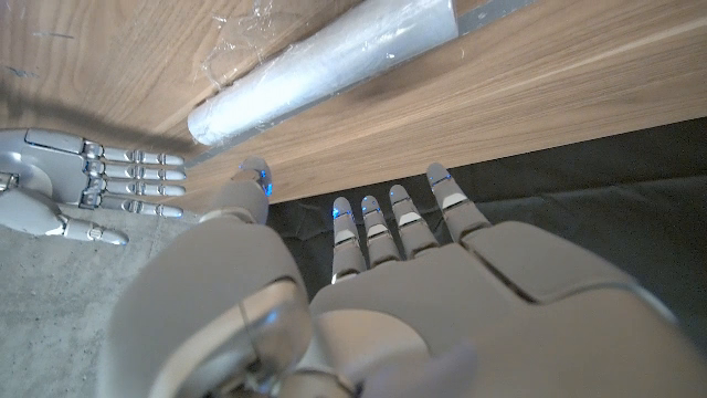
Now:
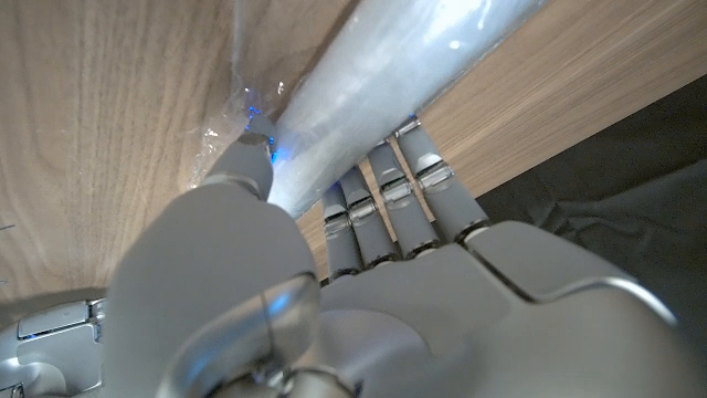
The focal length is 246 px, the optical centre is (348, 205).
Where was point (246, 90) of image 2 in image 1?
[254, 20]
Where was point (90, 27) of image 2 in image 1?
out of view
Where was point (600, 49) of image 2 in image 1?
[477, 92]
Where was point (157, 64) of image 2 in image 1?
out of view
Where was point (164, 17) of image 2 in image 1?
out of view
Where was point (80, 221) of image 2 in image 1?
[116, 55]
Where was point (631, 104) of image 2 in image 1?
[512, 145]
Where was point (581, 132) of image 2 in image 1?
[481, 152]
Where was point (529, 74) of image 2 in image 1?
[434, 89]
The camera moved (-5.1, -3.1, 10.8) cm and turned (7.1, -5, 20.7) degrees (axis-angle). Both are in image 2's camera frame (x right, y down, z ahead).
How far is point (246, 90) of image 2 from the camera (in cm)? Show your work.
Same point in image 1: (254, 20)
Lens distortion: small, but non-square pixels can throw off triangulation
Depth by eye ≈ 12.8 cm
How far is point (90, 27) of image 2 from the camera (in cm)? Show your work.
Same point in image 1: out of view, so can't triangulate
Depth by eye ≈ 9.0 cm
